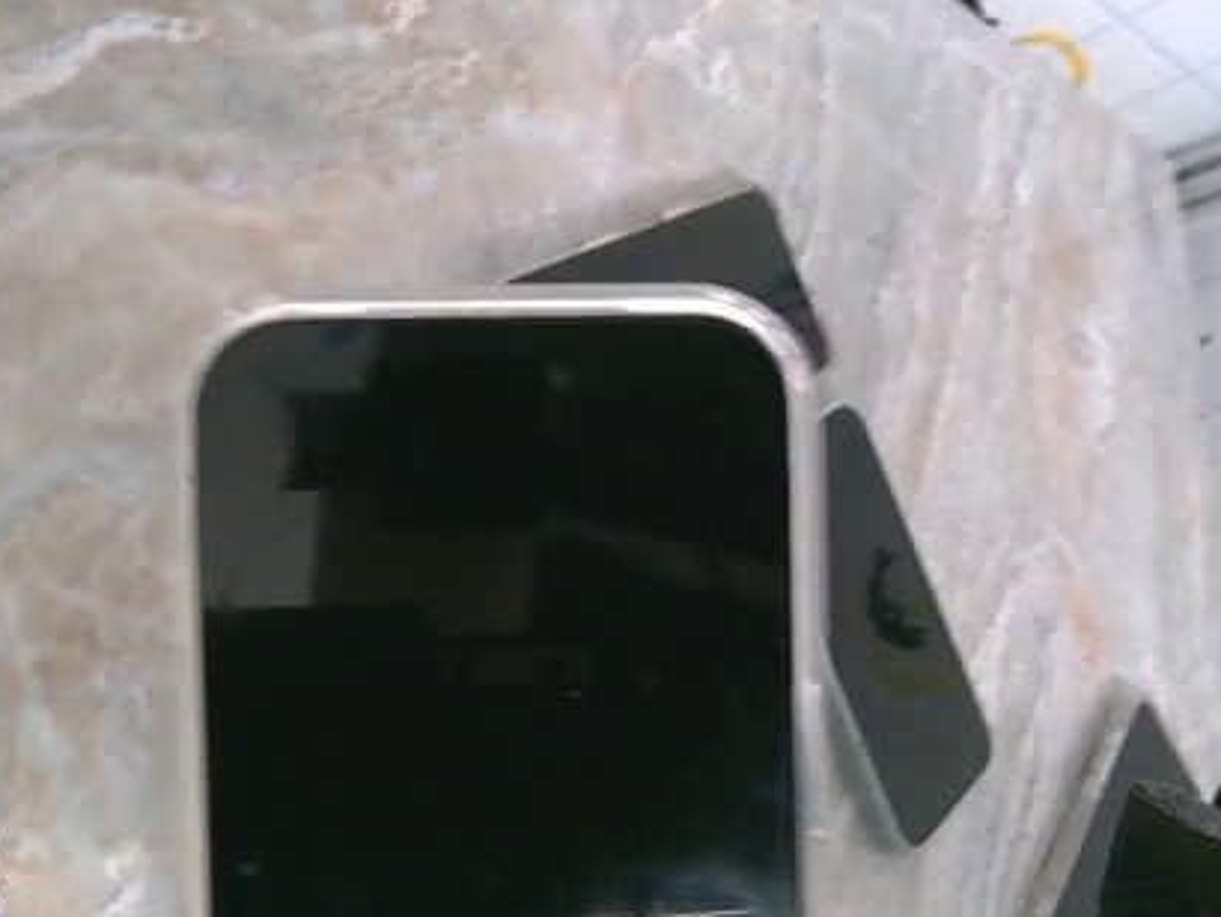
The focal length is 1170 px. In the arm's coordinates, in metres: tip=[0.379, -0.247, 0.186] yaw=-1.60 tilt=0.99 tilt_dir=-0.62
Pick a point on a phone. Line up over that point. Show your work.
Phone: at (507, 748)
Going straight down, the gripper lands at: (267, 841)
Gap right in the image ~ 0.022 m
Gap up in the image ~ 0.010 m
Image right, in the arm's axes = (cos(yaw), sin(yaw)) = (cos(-1.60), sin(-1.60)) = (-0.029, -1.000)
Image up, in the arm's axes = (-sin(yaw), cos(yaw)) = (1.000, -0.029)
Move = gap right * image right + gap up * image up = 0.022 * (-0.029, -1.000) + 0.010 * (1.000, -0.029) = (0.009, -0.022) m
Target = tip + move = (0.379, -0.247) + (0.009, -0.022) = (0.388, -0.269) m
Length of the move = sqrt(0.009**2 + (-0.022)**2) = 0.024 m
Lined up before moving (within 0.02 m)? 0.024 >= 0.02, so no
